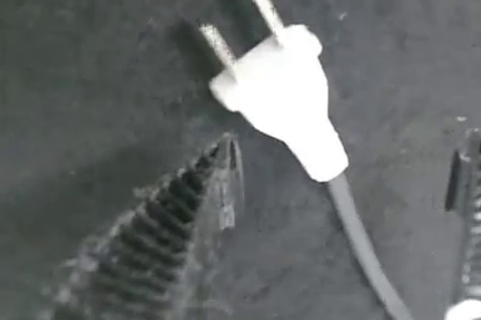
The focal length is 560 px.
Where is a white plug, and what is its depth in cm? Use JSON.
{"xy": [276, 84], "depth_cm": 12.5}
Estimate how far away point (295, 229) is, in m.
0.161
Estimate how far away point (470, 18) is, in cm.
16.3
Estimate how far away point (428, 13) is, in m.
0.156
